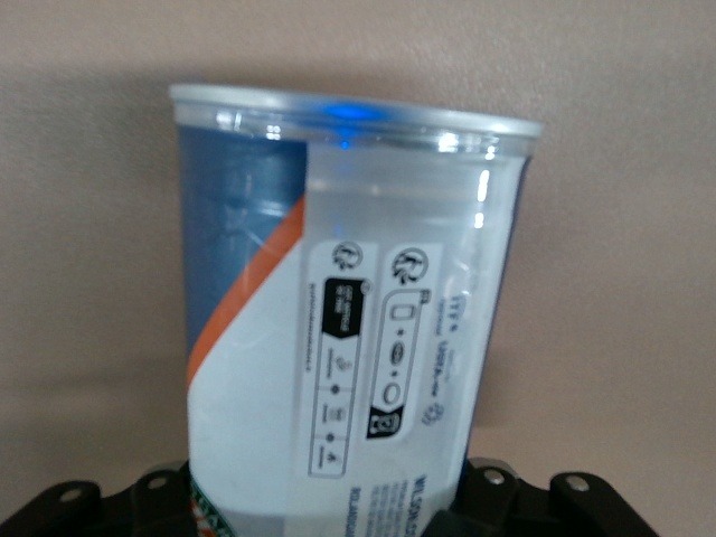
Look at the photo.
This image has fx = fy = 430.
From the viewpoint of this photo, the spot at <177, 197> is 0.13 m away.
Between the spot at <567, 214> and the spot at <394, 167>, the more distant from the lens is the spot at <567, 214>.
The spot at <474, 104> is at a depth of 0.12 m.
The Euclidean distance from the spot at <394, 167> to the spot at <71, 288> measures 0.12 m.
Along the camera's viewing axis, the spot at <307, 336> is 0.08 m out.
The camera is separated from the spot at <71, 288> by 0.14 m.
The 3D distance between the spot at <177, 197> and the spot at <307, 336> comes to 0.08 m.
